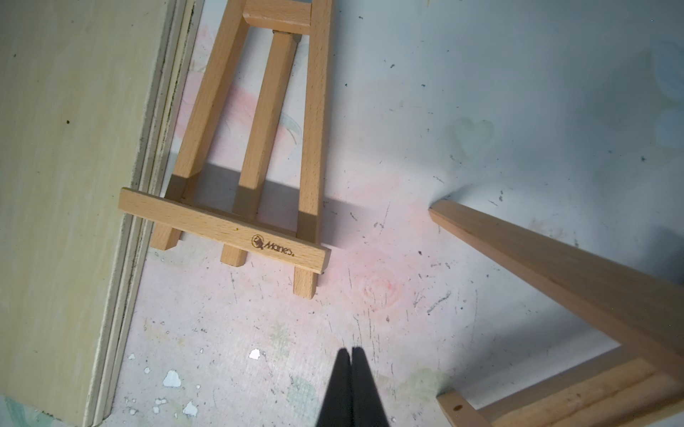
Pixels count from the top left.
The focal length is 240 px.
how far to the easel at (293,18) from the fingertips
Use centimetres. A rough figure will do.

approximately 26 centimetres

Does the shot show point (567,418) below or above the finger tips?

below

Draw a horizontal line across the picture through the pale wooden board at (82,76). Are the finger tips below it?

yes

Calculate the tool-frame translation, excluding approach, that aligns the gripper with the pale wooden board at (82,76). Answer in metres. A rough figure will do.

left by 0.30 metres, then up by 0.10 metres

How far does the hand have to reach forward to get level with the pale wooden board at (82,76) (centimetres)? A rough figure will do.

approximately 25 centimetres

